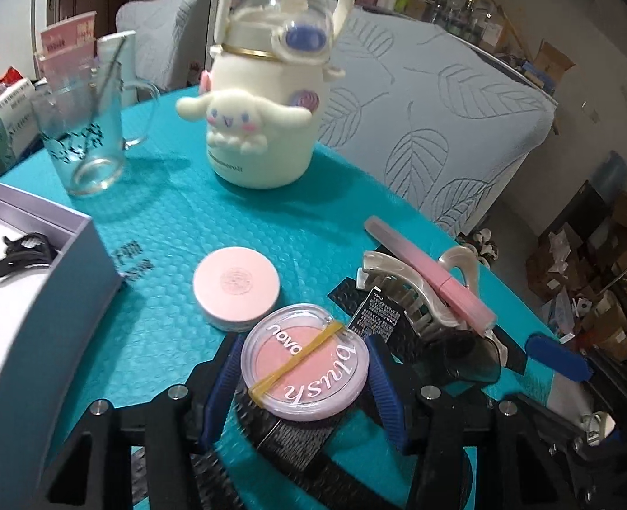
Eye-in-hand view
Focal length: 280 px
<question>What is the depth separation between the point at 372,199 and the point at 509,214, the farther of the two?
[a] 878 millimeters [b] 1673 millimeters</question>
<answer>b</answer>
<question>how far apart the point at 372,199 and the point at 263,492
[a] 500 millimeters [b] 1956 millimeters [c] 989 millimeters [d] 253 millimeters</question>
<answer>d</answer>
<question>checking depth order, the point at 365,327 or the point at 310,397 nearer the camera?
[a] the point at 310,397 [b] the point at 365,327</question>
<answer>a</answer>
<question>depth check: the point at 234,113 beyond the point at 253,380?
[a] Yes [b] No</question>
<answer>a</answer>
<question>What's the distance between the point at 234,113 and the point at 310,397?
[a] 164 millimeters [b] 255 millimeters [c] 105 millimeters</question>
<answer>a</answer>
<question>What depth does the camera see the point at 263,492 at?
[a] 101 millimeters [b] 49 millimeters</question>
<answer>a</answer>
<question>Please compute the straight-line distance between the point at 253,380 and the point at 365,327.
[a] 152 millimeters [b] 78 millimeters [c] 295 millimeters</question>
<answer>b</answer>
